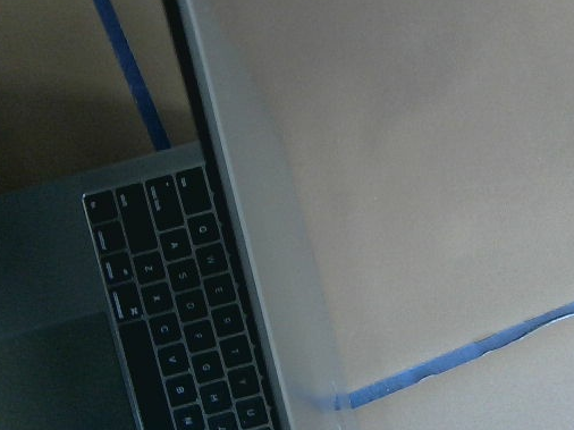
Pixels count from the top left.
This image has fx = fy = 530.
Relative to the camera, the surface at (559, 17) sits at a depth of 32.1 cm.
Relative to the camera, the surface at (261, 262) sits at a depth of 12.2 cm.
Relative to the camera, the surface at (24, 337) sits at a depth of 33.0 cm.
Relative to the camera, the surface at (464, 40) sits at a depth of 32.4 cm.
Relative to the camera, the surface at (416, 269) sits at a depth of 32.2 cm.
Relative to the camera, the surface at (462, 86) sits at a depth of 32.3 cm.
